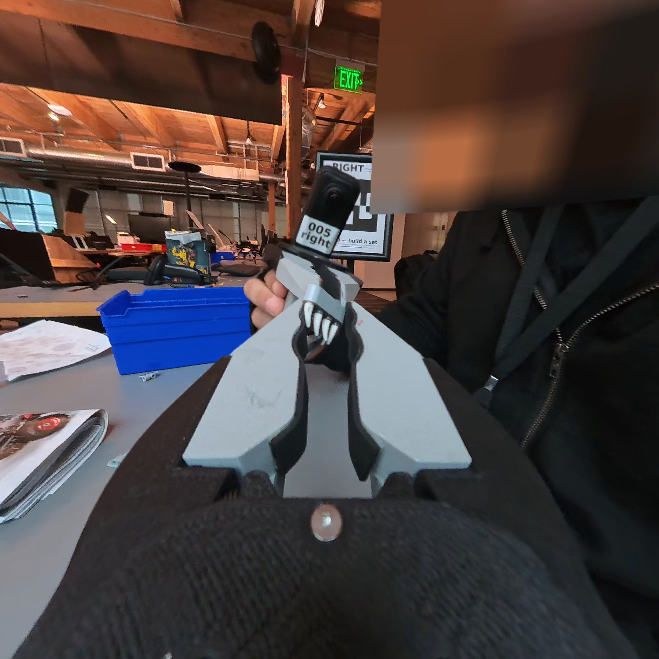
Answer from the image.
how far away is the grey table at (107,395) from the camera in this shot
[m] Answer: 0.353 meters.
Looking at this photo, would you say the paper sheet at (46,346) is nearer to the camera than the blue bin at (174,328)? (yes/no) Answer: No.
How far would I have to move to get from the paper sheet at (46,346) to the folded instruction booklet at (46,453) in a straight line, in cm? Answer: 38.8 centimeters.
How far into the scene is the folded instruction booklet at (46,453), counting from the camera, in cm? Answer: 21.9 centimeters.
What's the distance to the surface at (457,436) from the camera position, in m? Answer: 0.069 meters.
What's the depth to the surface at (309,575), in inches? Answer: 1.7 inches.
